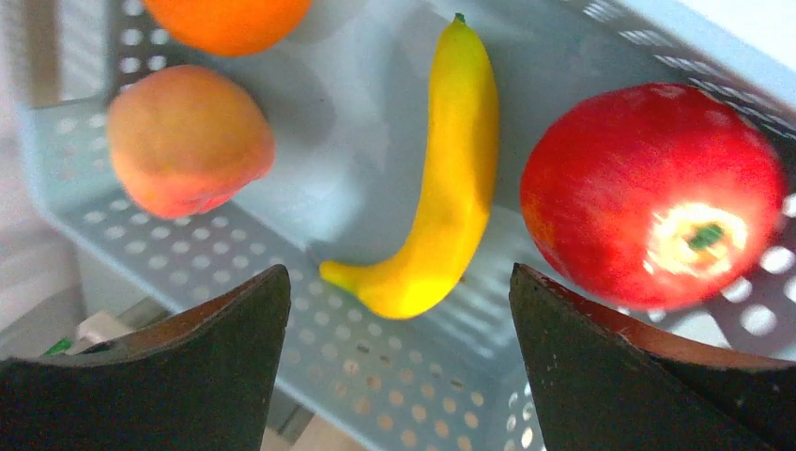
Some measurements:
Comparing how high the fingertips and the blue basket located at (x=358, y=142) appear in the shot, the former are lower.
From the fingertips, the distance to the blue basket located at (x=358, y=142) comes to 9.8cm.
